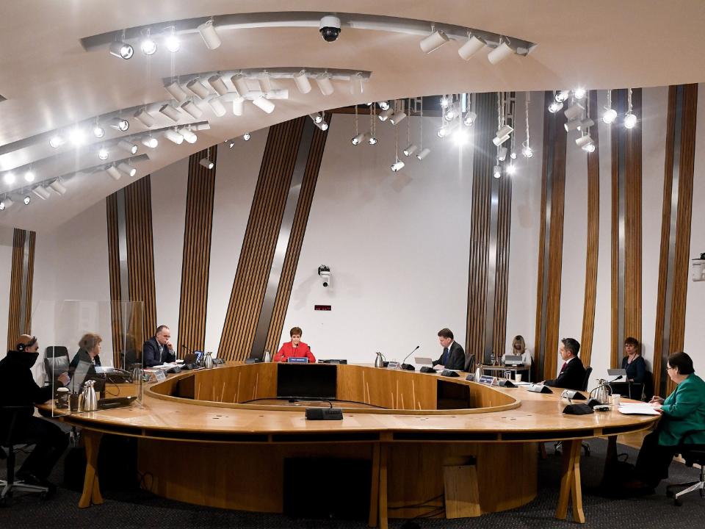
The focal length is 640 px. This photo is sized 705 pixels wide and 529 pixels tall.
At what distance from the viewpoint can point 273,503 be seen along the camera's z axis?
4.02 m

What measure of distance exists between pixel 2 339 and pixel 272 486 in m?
7.10

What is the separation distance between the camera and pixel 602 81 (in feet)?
14.1

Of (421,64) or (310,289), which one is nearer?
(421,64)

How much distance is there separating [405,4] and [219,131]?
338 cm

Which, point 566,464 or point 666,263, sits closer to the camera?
point 566,464

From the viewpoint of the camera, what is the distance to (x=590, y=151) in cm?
796

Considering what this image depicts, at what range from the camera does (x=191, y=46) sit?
412 cm

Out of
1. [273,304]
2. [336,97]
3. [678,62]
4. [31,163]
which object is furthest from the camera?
[273,304]

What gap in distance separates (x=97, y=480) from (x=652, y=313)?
19.7 ft

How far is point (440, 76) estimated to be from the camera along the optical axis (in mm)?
4629

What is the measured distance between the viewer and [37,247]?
9.91m

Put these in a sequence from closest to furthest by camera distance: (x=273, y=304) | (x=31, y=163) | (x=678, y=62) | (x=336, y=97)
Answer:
(x=678, y=62) < (x=336, y=97) < (x=31, y=163) < (x=273, y=304)

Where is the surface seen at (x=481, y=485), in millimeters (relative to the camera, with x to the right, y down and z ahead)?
(816, 1398, 4035)

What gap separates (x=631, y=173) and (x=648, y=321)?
1812mm

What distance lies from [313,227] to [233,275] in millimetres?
1542

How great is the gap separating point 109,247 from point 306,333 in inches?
139

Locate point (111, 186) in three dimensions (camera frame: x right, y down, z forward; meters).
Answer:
(-3.07, -0.99, 8.14)

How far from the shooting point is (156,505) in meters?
4.11

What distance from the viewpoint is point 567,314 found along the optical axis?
9289 mm

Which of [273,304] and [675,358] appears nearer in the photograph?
[675,358]

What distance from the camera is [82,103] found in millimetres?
4809

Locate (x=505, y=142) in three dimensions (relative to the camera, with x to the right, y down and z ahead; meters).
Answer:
(2.61, -2.08, 10.84)
